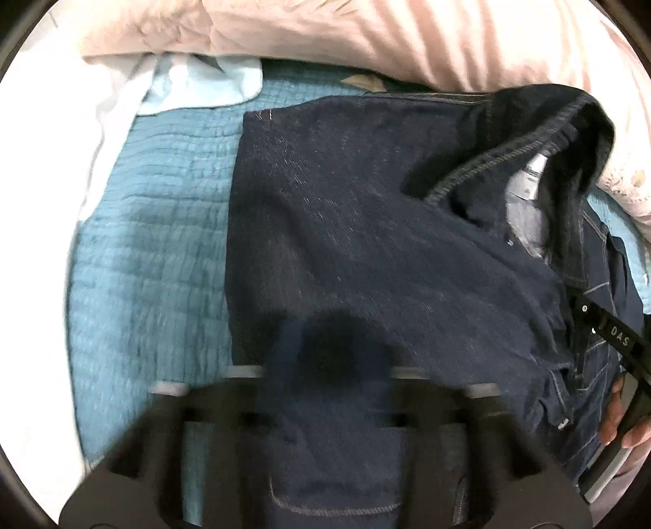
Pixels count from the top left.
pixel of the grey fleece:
grey fleece not visible
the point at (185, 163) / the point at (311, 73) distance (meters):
0.137
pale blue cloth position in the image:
(203, 81)
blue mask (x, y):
no blue mask visible
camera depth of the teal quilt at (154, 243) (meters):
0.133
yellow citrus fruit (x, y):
not found
